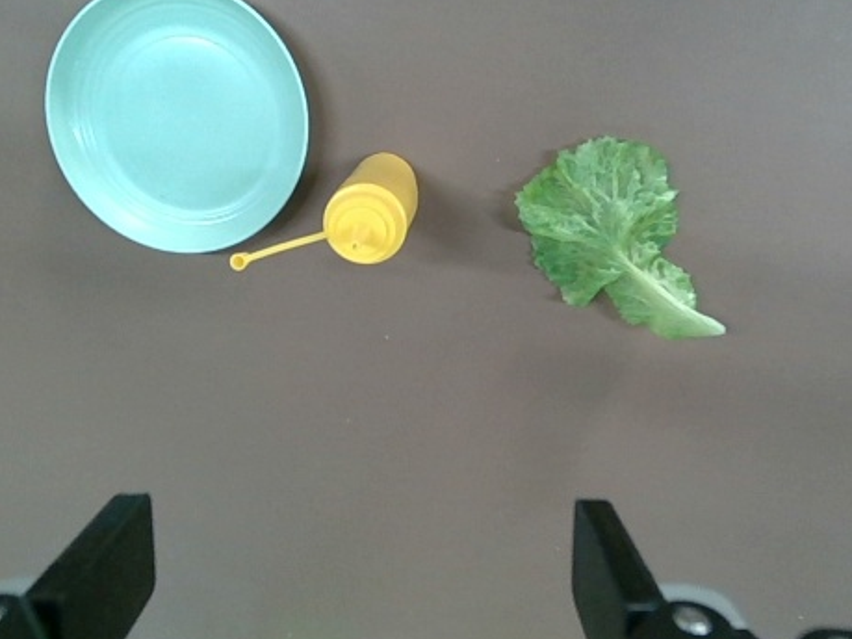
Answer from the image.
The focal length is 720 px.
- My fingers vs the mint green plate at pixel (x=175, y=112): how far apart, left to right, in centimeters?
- 16.7 centimeters to the left.
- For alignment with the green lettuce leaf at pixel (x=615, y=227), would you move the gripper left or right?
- Right.
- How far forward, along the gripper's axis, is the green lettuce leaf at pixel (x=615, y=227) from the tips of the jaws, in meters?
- Approximately 0.359 meters.
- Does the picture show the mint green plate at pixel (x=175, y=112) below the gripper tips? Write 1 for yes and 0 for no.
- 0.
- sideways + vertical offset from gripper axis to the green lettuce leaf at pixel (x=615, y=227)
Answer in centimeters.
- 15.7 centimeters to the right / 3.7 centimeters up.
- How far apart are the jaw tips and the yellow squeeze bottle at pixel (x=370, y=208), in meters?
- Approximately 0.253 meters.
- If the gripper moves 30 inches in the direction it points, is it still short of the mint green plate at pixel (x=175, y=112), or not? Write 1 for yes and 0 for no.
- 0
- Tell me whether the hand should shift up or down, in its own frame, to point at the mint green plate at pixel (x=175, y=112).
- Up.
